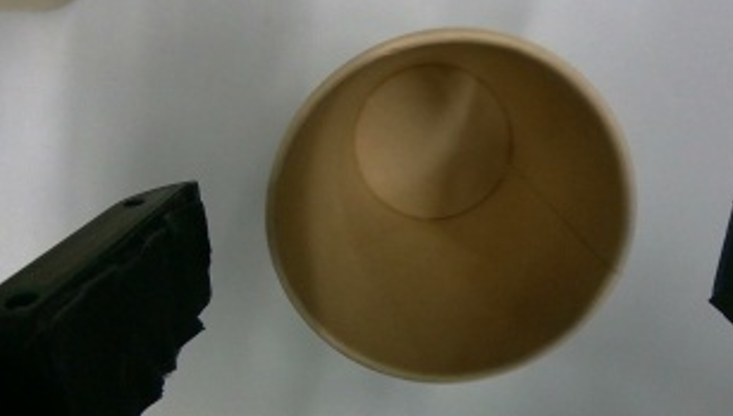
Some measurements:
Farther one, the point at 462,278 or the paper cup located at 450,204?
the paper cup located at 450,204
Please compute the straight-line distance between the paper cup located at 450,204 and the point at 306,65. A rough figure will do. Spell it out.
seven centimetres
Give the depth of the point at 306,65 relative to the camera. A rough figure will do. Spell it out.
seventeen centimetres
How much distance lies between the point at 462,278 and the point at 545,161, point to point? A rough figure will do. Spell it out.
four centimetres
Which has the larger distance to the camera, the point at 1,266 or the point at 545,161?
the point at 1,266
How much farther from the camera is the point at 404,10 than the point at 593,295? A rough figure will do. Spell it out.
six centimetres
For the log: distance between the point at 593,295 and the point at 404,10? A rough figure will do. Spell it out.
eleven centimetres
